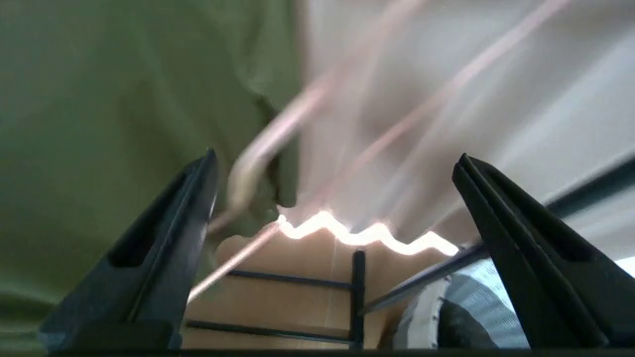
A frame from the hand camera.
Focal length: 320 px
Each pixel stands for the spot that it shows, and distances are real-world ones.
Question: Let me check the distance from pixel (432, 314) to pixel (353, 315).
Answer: I'd say 15.6 in.

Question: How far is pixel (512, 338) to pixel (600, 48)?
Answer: It comes to 28.1 in.

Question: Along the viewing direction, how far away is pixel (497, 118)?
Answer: Depth: 22.1 in.

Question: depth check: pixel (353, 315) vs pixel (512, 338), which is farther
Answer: Looks like pixel (353, 315).

